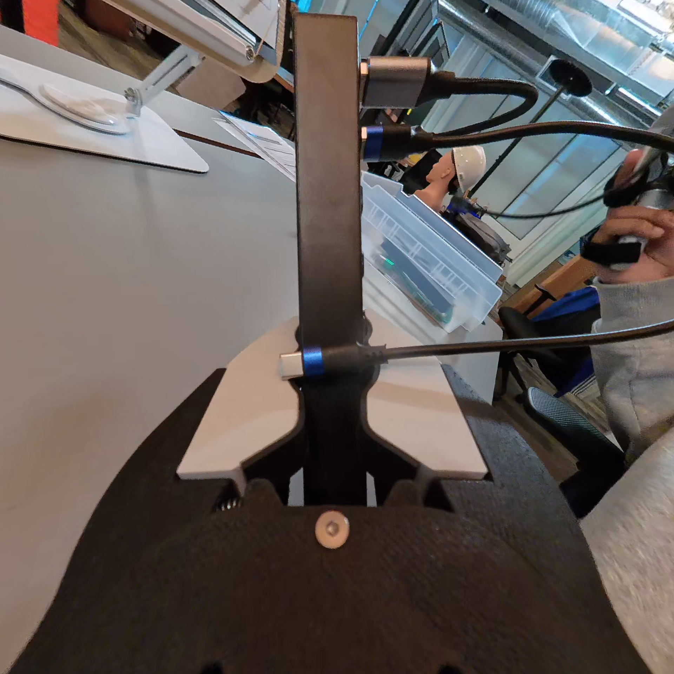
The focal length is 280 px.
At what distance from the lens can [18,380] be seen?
13.4 centimetres

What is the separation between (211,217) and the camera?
319mm

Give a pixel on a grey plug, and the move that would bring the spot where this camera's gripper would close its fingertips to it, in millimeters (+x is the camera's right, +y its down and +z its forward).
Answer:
(395, 82), offset (22, -78, -48)

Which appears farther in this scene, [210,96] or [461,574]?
[210,96]

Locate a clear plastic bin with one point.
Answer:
(430, 262)

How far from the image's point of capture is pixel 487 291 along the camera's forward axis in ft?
1.343

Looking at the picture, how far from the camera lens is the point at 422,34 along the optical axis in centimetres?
98.4

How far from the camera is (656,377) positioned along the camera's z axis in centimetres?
33.0

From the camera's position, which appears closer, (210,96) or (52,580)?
(52,580)

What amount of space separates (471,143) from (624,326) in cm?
36.8

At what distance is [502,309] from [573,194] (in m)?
4.690

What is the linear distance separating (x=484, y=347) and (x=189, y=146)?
49.8 cm

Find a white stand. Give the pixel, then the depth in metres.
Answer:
(109, 127), 0.309 metres

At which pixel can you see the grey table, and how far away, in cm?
(127, 291), 19.8 cm

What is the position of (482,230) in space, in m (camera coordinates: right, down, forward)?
(0.835, -0.612, 1.623)

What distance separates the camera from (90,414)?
0.140 metres

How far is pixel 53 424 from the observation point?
0.131 m

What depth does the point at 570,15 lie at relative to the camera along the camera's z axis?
3.473m

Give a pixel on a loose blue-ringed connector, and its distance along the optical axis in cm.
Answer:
(310, 361), 8.5 cm

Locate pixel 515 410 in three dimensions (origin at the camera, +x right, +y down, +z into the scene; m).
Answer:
(1.287, 0.527, 2.035)

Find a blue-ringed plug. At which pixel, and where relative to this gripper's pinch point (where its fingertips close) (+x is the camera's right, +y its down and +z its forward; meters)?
[386,142], offset (0.019, -0.060, -0.044)

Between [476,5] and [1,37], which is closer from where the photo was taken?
[1,37]

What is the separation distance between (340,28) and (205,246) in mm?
230
